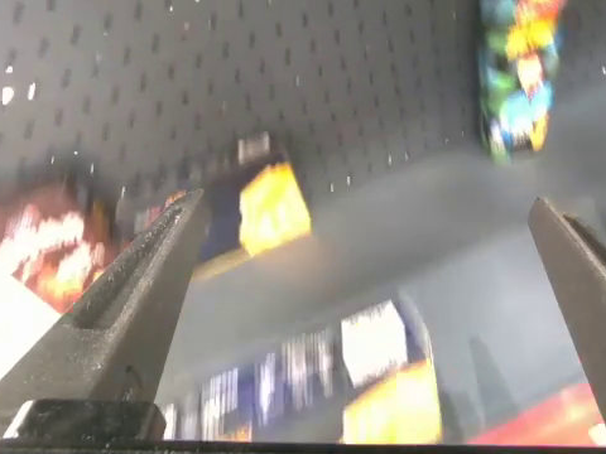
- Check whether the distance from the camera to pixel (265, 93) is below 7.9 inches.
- No.
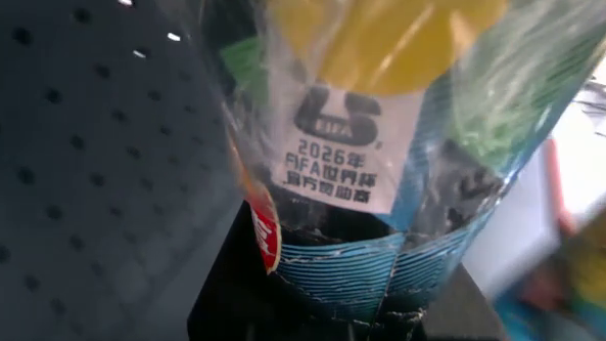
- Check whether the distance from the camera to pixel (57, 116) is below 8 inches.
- Yes.
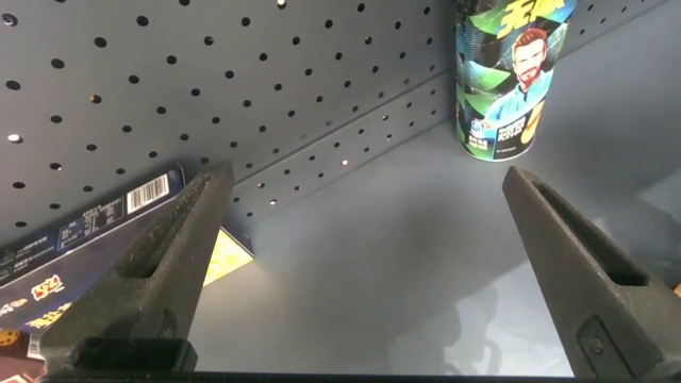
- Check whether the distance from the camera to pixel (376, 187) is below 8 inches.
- No.
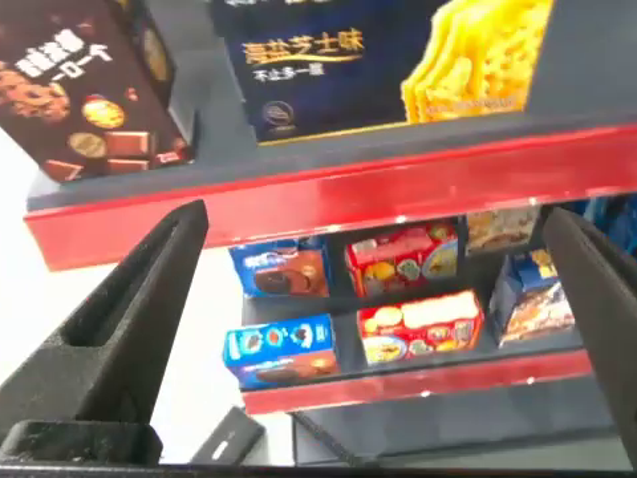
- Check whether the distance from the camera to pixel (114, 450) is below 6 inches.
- Yes.
